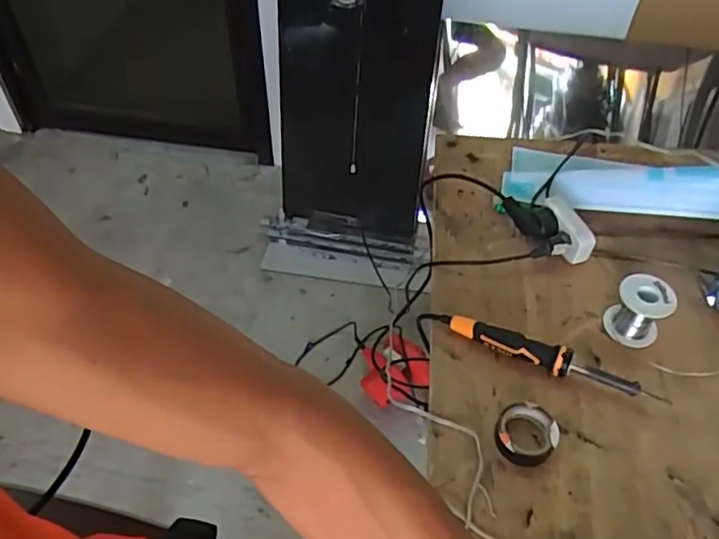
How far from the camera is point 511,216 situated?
72.0cm

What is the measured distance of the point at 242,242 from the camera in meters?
1.769

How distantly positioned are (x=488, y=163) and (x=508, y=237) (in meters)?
0.134

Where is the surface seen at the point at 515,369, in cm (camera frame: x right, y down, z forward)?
(15.5, 10.0, 60.1)

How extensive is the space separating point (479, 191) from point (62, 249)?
608mm

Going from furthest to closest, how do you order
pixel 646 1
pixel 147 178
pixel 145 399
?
pixel 147 178, pixel 646 1, pixel 145 399

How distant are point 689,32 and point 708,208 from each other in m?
1.056

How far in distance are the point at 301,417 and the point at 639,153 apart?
690 mm

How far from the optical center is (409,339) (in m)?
1.392

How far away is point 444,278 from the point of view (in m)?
0.692

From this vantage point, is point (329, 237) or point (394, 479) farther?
point (329, 237)

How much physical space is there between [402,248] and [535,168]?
37.58 inches

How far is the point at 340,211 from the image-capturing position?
1.962m

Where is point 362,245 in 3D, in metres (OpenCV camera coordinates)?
(0.009, -0.069, 1.744)

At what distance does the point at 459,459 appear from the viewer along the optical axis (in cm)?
54.2

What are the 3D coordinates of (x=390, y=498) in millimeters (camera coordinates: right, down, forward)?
(16, 122, 322)

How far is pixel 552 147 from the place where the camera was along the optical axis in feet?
2.741

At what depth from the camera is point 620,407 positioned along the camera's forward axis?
0.573 m

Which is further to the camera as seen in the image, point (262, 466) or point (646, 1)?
point (646, 1)

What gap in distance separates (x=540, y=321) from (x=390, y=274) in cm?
104.1

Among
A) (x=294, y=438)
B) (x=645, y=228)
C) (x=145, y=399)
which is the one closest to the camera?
(x=145, y=399)

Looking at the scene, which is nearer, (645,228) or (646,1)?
(645,228)

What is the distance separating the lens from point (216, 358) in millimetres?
285
